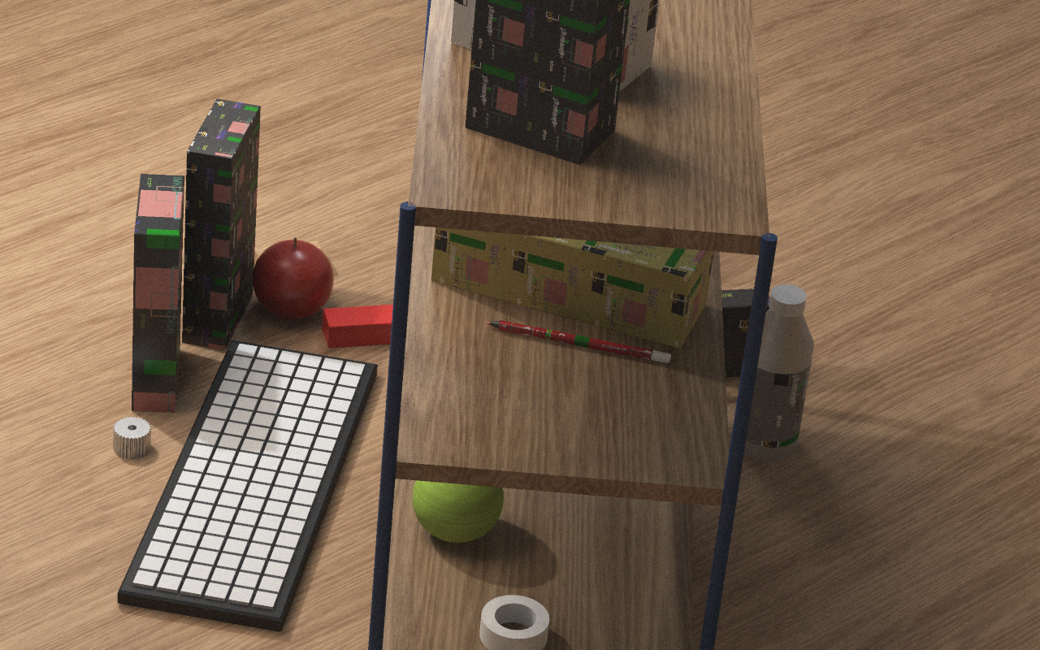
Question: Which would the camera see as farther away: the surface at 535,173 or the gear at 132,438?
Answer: the gear at 132,438

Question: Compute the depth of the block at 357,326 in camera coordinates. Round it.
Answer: 2.7 meters

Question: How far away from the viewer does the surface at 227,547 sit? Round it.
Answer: 2.4 meters

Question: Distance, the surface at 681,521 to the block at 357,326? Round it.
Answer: 0.4 meters

